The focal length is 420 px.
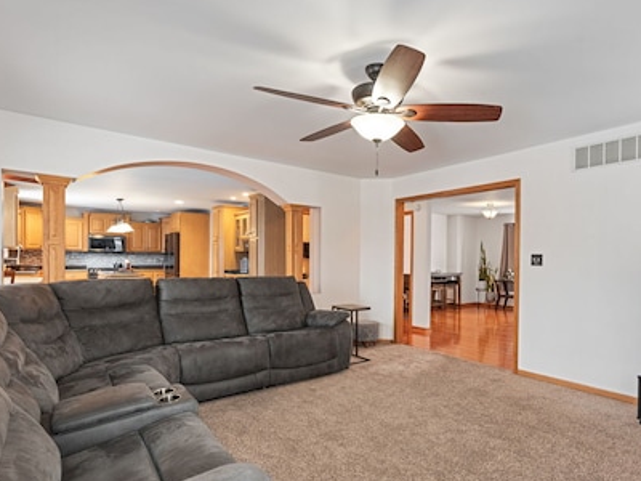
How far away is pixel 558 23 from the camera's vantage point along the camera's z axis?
1.97 m

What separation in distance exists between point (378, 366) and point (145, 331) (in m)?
2.36

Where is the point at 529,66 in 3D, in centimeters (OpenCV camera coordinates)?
(126, -104, 240)

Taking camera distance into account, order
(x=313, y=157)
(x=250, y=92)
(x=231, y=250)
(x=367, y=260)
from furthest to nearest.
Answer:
(x=231, y=250) > (x=367, y=260) > (x=313, y=157) > (x=250, y=92)

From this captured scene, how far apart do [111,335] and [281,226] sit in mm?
4227

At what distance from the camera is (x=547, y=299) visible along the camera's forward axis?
12.9 feet

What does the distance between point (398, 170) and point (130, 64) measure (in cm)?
342

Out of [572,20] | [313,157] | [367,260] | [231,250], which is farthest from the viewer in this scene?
[231,250]

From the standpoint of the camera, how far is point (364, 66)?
2535 millimetres

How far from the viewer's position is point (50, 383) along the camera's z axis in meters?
2.31

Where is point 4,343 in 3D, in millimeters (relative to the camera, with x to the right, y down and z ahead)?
(-1453, 489, 2168)

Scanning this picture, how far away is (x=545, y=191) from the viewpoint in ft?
13.1

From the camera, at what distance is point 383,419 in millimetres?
3056

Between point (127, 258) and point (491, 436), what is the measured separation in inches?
374

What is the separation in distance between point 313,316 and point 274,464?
2.17m

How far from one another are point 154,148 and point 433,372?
145 inches

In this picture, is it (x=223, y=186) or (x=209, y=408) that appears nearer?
(x=209, y=408)

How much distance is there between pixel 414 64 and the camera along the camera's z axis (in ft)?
6.58

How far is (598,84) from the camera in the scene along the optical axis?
2.59m

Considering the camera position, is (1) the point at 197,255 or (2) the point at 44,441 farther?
(1) the point at 197,255

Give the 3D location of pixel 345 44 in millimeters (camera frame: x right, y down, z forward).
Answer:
(150, -1055, 2300)

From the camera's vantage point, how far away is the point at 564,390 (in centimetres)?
358

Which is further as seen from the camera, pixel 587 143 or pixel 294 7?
pixel 587 143
